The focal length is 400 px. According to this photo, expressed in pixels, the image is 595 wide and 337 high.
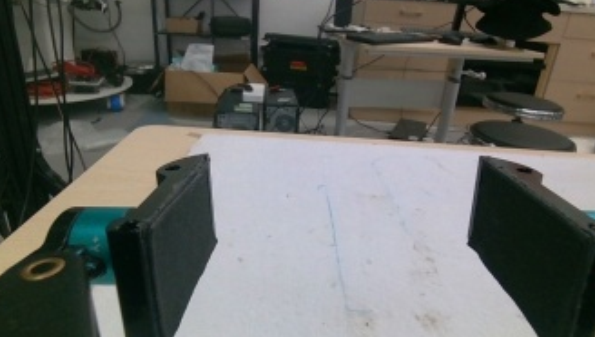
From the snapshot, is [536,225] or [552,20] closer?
[536,225]

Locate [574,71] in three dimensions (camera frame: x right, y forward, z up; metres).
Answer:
(1.873, 2.600, 0.657)

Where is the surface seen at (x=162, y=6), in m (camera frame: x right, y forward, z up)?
(-1.072, 3.120, 1.290)

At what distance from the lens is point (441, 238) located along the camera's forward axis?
28.6cm

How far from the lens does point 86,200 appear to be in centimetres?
33.0

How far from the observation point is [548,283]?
0.262ft

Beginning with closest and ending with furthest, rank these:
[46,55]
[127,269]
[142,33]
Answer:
[127,269] < [46,55] < [142,33]

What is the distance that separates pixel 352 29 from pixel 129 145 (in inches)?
54.71

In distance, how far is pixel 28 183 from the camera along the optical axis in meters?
1.024

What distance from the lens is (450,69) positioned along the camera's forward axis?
202.3 centimetres

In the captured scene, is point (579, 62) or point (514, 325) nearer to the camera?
point (514, 325)

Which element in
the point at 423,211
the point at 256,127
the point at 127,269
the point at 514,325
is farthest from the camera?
the point at 256,127

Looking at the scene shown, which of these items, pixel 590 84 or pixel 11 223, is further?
pixel 590 84

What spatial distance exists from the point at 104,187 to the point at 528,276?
13.75 inches

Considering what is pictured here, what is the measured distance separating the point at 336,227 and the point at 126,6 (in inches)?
128.88

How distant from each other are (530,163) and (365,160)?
0.193 m

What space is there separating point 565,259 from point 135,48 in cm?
344.4

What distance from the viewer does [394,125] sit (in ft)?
8.935

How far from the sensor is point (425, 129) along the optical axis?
2.518m

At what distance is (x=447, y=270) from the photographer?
0.825 feet

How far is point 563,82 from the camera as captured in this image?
8.635ft

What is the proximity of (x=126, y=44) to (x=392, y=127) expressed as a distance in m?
2.153

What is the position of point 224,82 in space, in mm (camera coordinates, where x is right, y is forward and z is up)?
(-468, 2516, 550)
